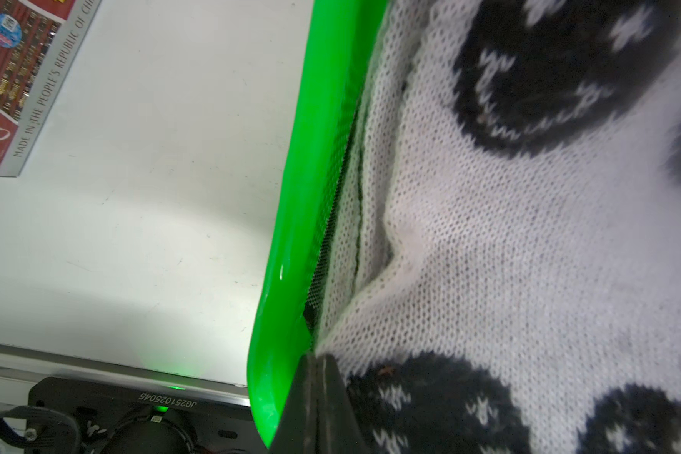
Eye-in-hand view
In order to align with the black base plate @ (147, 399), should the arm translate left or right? Left
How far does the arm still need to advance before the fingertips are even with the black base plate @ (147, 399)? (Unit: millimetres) 60 mm
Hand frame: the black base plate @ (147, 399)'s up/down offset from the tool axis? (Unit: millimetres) Down by 123 mm
